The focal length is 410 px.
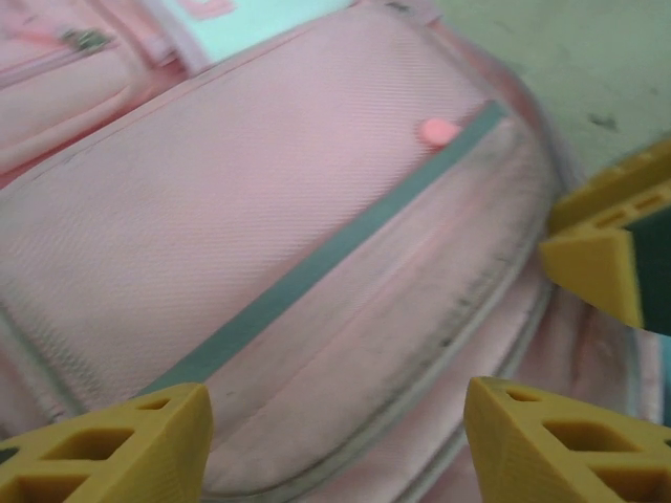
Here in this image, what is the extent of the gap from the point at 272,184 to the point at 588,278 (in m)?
0.123

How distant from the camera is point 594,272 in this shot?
0.142 meters

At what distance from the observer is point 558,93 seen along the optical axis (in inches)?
14.46

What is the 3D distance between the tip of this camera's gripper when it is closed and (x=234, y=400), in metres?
0.049

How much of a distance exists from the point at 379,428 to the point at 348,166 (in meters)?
0.101

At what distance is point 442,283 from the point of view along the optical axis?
0.163m

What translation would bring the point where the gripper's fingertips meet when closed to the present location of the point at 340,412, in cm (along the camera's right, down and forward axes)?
(0.2, 1.9, 4.0)

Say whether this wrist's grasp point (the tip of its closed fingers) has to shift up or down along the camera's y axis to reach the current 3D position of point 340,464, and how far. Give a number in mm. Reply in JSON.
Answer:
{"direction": "down", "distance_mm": 34}

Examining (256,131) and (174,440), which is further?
(256,131)

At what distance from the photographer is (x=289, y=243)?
6.15 inches

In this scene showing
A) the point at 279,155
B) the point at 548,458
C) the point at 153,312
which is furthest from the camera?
the point at 279,155

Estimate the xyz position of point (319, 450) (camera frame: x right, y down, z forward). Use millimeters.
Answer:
(-4, 63, 128)

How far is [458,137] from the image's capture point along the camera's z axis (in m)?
0.194

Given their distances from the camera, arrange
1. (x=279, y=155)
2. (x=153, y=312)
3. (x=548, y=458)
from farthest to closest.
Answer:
(x=279, y=155) → (x=153, y=312) → (x=548, y=458)

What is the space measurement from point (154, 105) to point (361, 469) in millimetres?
162

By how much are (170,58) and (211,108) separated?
0.037m

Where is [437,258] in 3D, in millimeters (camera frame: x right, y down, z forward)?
(44, 4, 168)

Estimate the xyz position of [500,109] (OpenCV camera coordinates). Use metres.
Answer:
(0.087, -0.072, 0.209)

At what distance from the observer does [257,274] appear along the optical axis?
14.9 centimetres

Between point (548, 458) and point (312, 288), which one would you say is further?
point (312, 288)

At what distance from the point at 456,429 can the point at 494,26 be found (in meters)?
0.387

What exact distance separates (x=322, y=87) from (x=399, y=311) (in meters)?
0.107

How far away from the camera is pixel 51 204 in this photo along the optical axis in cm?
14.4

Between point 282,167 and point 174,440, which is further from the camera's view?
point 282,167

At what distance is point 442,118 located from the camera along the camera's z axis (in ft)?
0.642

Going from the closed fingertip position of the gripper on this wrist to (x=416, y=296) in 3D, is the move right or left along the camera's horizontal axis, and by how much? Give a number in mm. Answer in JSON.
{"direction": "right", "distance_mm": 32}

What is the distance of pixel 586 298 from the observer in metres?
0.150
